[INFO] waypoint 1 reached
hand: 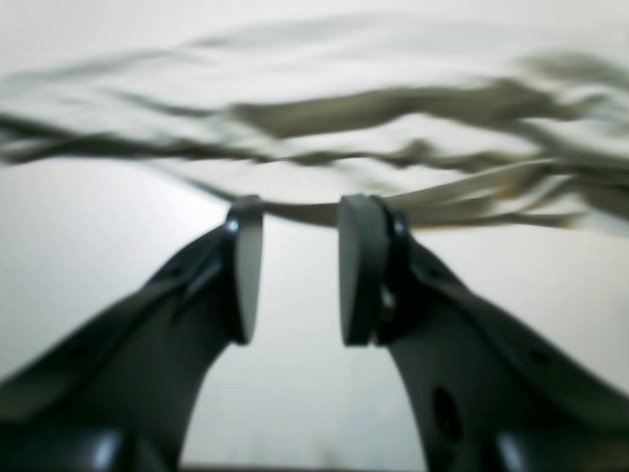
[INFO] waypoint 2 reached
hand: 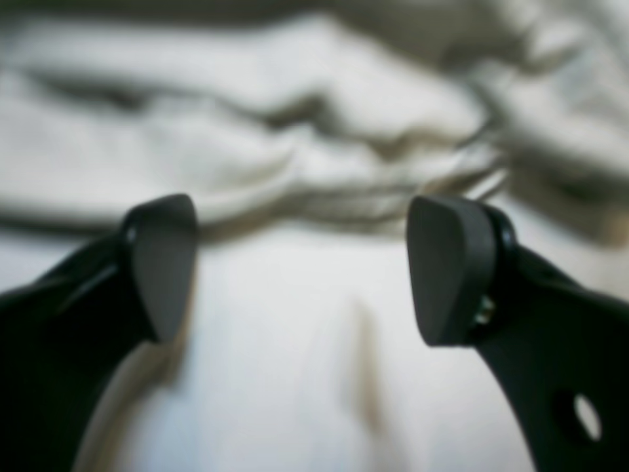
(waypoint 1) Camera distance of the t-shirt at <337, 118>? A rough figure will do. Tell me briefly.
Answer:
Roughly 262 millimetres from the viewpoint.
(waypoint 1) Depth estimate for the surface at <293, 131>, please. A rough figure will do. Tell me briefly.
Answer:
Approximately 249 millimetres.
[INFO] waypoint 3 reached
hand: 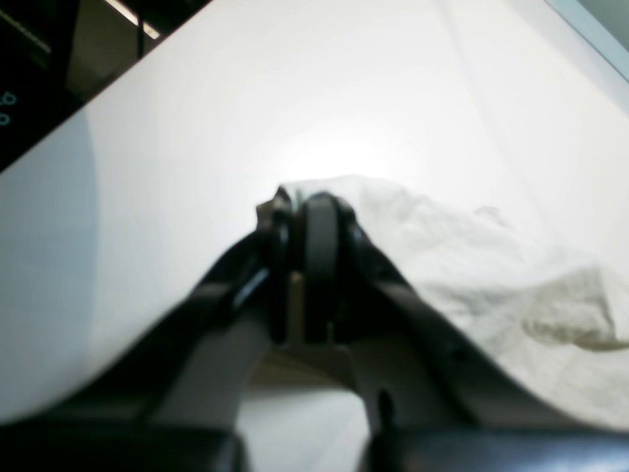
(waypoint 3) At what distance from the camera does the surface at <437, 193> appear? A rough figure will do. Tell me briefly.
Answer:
It's about 360 millimetres away.
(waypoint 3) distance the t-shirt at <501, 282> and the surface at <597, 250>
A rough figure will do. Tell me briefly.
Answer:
174 millimetres
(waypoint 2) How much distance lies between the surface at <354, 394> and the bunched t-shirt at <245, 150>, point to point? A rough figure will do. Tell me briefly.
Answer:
Estimated: 108 millimetres.
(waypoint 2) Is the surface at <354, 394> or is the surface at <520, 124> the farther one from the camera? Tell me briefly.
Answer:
the surface at <520, 124>
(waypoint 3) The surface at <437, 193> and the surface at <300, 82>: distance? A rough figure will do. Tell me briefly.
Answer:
I'd say 175 millimetres.
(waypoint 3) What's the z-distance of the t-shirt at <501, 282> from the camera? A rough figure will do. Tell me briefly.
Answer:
Its depth is about 318 millimetres.
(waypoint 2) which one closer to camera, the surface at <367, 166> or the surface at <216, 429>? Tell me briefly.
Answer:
The surface at <216, 429> is in front.
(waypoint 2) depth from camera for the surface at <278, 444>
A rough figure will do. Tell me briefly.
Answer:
Roughly 130 millimetres.
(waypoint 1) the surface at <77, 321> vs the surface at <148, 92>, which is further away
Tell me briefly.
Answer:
The surface at <148, 92> is the farther one.
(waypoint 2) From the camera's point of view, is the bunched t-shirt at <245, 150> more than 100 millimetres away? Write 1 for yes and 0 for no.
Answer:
1
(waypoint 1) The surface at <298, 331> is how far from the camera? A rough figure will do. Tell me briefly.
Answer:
About 192 millimetres from the camera.
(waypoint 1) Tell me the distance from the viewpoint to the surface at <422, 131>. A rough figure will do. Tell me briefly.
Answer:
Approximately 271 millimetres.
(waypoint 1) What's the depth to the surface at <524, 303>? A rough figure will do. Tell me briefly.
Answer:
That's 233 millimetres.
